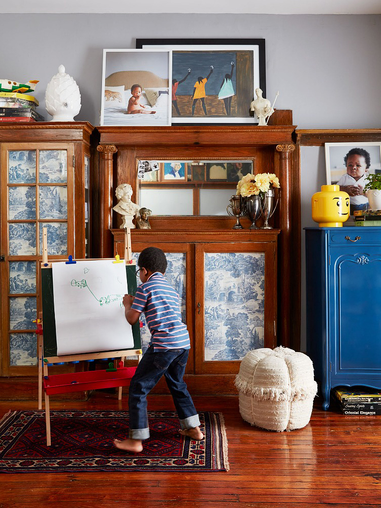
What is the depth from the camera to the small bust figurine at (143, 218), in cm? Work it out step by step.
Edge pixels: (143, 207), (143, 229)
True size across the line of sight ≈ 17.5 cm
Apparent size = 229 − 207 = 22 px
Focal length ≈ 470 px
Depth = focal length × true size ÷ apparent size = 470 × 17.5 ÷ 22 = 373.9 cm
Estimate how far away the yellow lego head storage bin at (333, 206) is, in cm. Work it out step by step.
Edge pixels: (330, 184), (330, 227)
True size across the line of sight ≈ 31.3 cm
Apparent size = 227 − 184 = 43 px
Depth = focal length × true size ÷ apparent size = 470 × 31.3 ÷ 43 = 342.1 cm
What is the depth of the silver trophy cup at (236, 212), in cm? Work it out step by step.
Edge pixels: (235, 194), (235, 229)
True size across the line of sight ≈ 27.4 cm
Apparent size = 229 − 194 = 35 px
Depth = focal length × true size ÷ apparent size = 470 × 27.4 ÷ 35 = 367.9 cm
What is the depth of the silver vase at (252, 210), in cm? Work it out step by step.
Edge pixels: (252, 195), (255, 229)
True size across the line of sight ≈ 26.5 cm
Apparent size = √((255 − 252)² + (229 − 195)²) = 34 px
Depth = focal length × true size ÷ apparent size = 470 × 26.5 ÷ 34 = 366.3 cm
